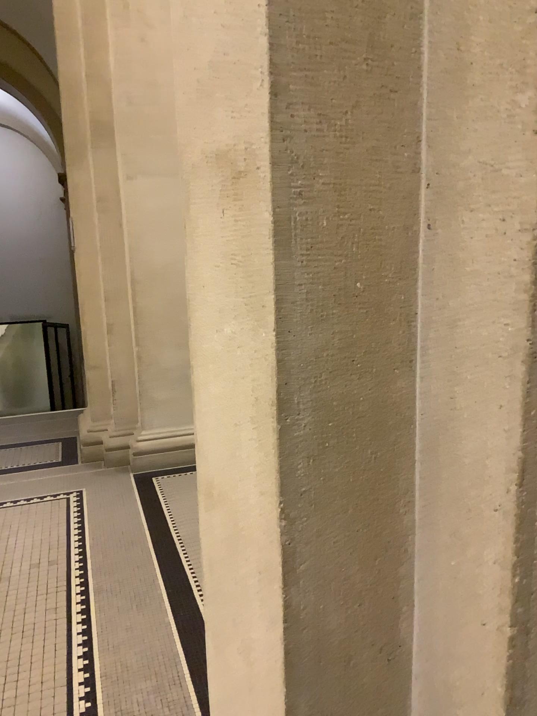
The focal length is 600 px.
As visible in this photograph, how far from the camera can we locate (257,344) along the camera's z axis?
2.38ft

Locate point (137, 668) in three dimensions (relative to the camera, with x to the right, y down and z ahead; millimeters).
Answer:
(-493, 1204, 2252)

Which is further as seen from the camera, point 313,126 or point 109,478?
point 109,478

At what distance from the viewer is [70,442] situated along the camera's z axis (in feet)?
16.3

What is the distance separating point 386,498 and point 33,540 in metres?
3.03

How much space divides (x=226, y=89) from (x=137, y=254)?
3.53 m

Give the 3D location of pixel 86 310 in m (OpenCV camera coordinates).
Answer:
(-1.31, -0.29, 4.31)

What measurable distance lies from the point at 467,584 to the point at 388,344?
11.3 inches

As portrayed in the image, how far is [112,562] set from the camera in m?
3.02

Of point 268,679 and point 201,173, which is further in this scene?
point 201,173

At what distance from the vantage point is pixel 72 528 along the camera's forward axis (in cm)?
340

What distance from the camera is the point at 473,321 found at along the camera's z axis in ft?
2.04

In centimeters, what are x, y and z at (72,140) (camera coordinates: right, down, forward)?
(-134, -145, 411)

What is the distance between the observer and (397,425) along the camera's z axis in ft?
2.43

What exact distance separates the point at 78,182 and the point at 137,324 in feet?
3.49

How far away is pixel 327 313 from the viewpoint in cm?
69

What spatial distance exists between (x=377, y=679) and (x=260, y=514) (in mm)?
277

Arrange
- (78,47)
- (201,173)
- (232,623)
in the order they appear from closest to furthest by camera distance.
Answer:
(201,173)
(232,623)
(78,47)

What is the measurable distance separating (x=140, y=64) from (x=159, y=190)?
80 centimetres

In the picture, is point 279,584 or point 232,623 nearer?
point 279,584

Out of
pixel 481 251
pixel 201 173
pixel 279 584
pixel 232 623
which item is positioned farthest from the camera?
pixel 232 623

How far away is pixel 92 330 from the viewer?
4348 mm

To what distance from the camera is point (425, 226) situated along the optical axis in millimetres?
689
